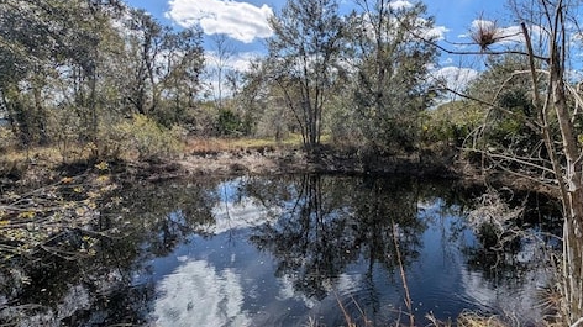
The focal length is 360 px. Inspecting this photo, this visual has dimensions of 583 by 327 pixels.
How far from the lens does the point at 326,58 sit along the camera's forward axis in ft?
56.2

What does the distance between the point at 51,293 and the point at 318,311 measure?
3.89 metres

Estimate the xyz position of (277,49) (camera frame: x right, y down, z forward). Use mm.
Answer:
(-607, -5393, 17245)

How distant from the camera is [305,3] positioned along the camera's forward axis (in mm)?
16516

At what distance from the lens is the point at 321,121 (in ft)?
61.2

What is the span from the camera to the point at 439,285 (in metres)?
5.35

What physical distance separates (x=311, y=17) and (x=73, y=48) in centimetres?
1099

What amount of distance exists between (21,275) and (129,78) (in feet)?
51.0

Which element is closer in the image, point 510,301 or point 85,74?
point 510,301

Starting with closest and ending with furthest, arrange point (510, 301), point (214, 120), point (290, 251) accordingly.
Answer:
point (510, 301) → point (290, 251) → point (214, 120)

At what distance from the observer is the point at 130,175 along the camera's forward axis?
14.1 metres

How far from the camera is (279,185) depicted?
45.6 feet

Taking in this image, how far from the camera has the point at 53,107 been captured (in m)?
12.4

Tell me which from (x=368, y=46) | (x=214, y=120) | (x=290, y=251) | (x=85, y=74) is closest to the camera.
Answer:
(x=290, y=251)

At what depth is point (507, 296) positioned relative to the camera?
190 inches

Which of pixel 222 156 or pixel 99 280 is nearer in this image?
pixel 99 280

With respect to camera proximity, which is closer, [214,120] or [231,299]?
[231,299]

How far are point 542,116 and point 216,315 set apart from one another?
15.5 ft

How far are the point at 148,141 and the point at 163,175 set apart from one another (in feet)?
5.95

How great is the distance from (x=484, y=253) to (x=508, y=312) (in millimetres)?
2226

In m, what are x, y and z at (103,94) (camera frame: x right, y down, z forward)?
(-6.65, -2.45, 13.50)

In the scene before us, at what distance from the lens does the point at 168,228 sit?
8.87 m

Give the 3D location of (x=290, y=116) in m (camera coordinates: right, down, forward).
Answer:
(0.04, -2.80, 21.52)
